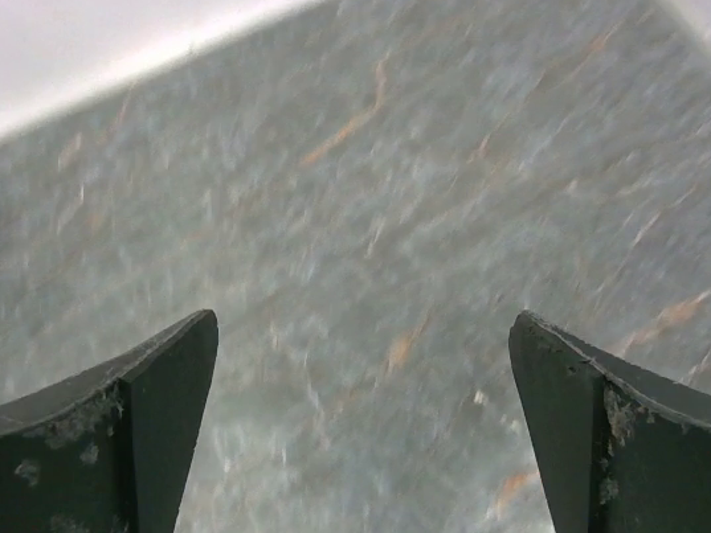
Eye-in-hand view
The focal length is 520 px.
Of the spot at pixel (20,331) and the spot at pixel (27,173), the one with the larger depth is the spot at pixel (27,173).
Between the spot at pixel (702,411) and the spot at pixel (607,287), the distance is 25.5cm.
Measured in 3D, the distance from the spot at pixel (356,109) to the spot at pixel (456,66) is 8.5cm.
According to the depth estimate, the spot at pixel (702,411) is 7.6cm from the camera.
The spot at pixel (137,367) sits 10.4cm from the camera.
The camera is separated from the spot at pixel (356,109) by 41.1cm.
